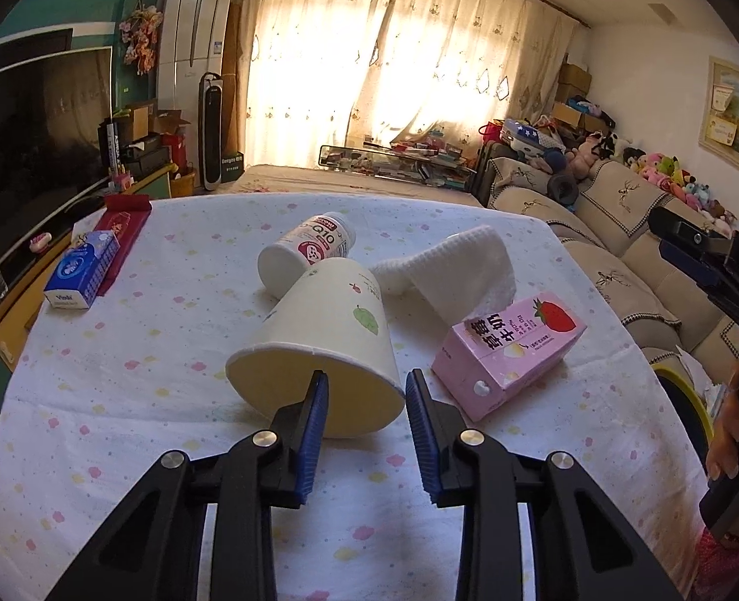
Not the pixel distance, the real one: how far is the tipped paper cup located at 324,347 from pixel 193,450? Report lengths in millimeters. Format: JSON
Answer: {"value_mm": 98}
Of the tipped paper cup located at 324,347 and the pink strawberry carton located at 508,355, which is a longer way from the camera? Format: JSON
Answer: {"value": "pink strawberry carton"}
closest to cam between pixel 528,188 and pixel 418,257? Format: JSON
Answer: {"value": "pixel 418,257"}
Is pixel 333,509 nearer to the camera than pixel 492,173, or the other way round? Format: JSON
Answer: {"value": "pixel 333,509"}
